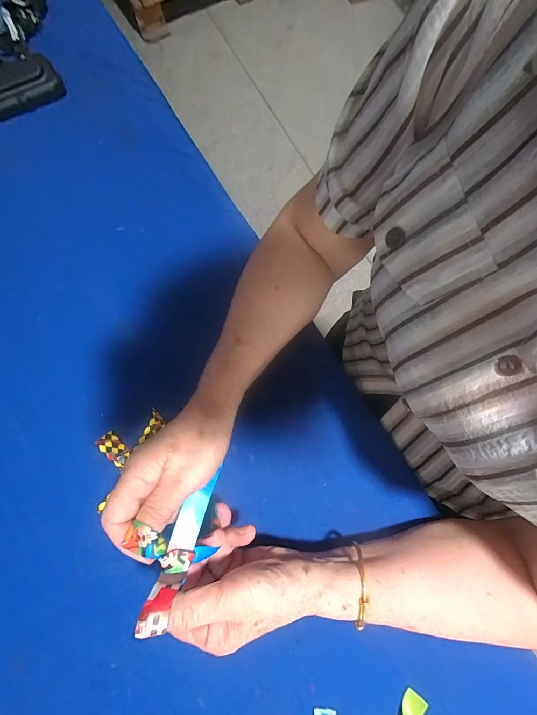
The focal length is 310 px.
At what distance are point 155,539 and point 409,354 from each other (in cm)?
23.7

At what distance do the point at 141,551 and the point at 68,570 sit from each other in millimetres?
160

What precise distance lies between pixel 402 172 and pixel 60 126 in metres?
0.487

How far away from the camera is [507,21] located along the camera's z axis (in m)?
0.161

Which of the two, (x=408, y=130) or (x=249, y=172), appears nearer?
(x=408, y=130)

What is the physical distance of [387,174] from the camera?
0.779 ft

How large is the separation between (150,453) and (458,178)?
270 mm

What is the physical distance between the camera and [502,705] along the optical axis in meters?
0.268

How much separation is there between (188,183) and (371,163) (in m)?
0.288

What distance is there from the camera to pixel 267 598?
0.214 metres

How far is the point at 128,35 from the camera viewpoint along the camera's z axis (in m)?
1.653

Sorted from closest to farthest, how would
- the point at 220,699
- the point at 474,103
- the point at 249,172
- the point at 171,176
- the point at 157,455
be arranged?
the point at 474,103 < the point at 157,455 < the point at 220,699 < the point at 171,176 < the point at 249,172

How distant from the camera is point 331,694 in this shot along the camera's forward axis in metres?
0.272

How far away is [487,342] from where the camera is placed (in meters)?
0.193

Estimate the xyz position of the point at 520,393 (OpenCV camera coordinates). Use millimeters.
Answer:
(149, 23, 182)

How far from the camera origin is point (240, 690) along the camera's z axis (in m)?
0.274

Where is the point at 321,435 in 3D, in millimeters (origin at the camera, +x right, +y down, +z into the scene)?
(61, 90, 349)

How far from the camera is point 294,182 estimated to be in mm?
1424

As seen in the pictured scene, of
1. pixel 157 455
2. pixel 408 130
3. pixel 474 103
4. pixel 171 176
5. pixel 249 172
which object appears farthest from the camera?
pixel 249 172

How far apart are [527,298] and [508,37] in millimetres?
123

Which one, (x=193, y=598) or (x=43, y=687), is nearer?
(x=193, y=598)

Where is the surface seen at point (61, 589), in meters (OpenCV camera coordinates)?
(-0.216, 0.243, 0.308)

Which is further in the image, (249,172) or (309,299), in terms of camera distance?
(249,172)
